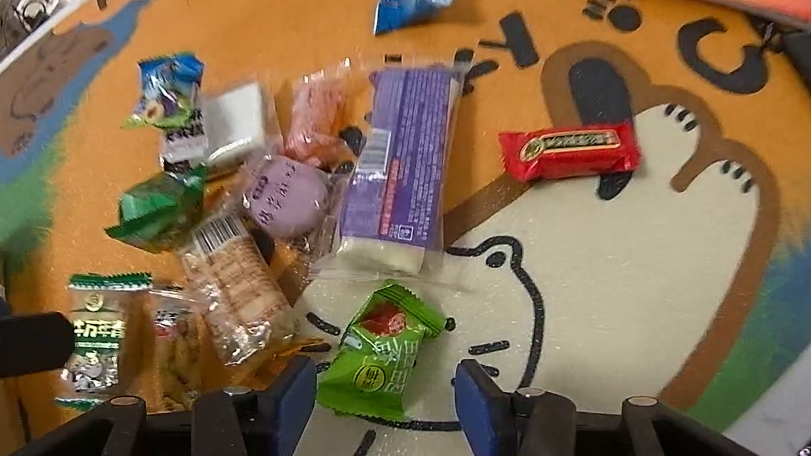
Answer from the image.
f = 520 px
Prompt: If I'm looking through this camera, how far away is the cracker pack located at (237, 293)? [inches] Number only.
Response: 9.5

Prompt: how wide the red bar located at (569, 149) is? [inches] Number only.
Response: 1.0

Prompt: Looking at this photo, is the bright green packet located at (382, 356) or the purple bar located at (403, 162) farther from where the picture was taken?
Response: purple bar

Prompt: How much is the distance from the red bar located at (569, 149) to the cracker pack located at (237, 293)? [inches] Number only.
Response: 6.9

